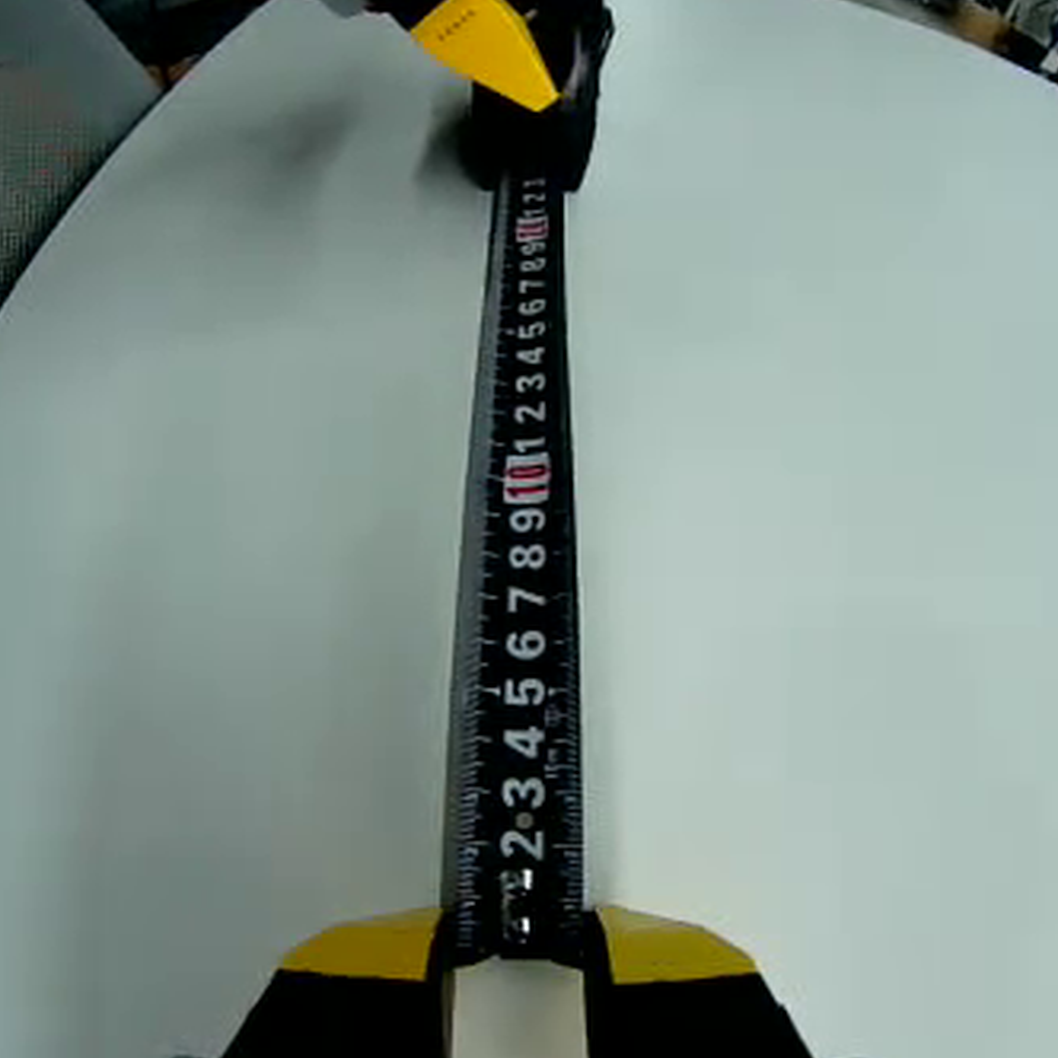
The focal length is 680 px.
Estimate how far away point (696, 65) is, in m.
0.274
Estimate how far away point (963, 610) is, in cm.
15.2
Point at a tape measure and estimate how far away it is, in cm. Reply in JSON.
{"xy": [514, 855], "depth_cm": 11.4}
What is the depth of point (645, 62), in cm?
27.3
